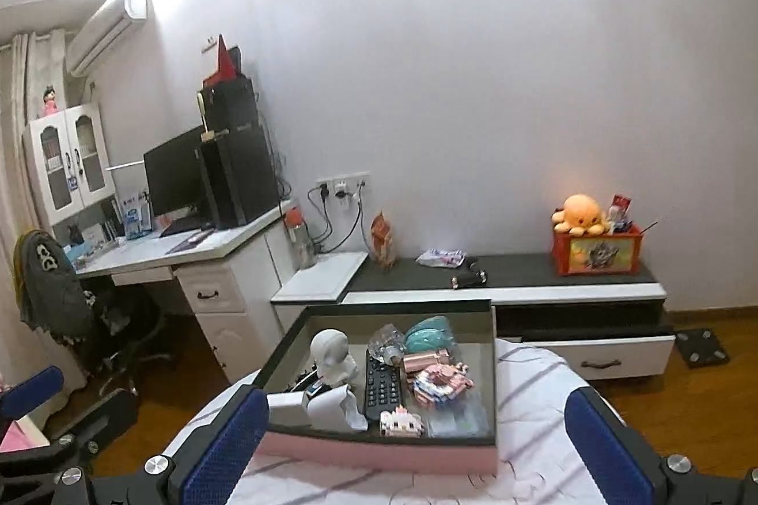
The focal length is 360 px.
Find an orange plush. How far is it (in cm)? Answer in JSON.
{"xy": [582, 215], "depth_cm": 111.7}
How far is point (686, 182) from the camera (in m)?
1.128
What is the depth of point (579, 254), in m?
1.177
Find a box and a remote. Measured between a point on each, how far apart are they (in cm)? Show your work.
Box: at (605, 254), depth ≈ 115.2 cm
Remote: at (384, 379), depth ≈ 42.2 cm
Offset across the image ≈ 76.5 cm
Depth offset = 115.2 - 42.2 = 73.0 cm
Distance = sqrt(offset across the image^2 + depth offset^2) = sqrt(76.5^2 + 73.0^2) = 105.7 cm
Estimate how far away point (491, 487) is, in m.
0.289
